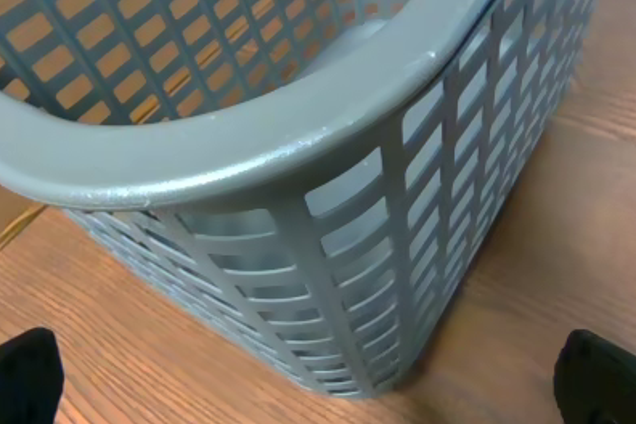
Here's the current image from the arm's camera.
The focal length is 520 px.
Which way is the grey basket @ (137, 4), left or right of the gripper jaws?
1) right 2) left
2) left
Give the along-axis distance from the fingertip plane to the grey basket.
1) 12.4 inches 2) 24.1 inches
1) 12.4 inches
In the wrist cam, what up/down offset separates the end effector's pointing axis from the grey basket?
Up: 0.7 inches
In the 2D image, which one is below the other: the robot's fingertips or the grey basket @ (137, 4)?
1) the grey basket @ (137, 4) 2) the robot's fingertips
2) the robot's fingertips
